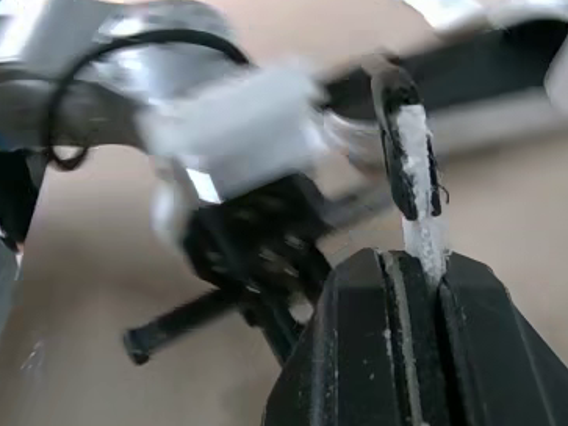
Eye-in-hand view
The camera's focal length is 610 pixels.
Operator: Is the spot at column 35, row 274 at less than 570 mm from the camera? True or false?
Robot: true
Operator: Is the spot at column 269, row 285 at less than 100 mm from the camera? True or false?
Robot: false
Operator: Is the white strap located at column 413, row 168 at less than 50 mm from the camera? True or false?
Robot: false
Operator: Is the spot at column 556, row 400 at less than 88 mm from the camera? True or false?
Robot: true
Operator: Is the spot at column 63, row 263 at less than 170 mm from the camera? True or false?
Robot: false
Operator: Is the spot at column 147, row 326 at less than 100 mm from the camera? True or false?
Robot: false
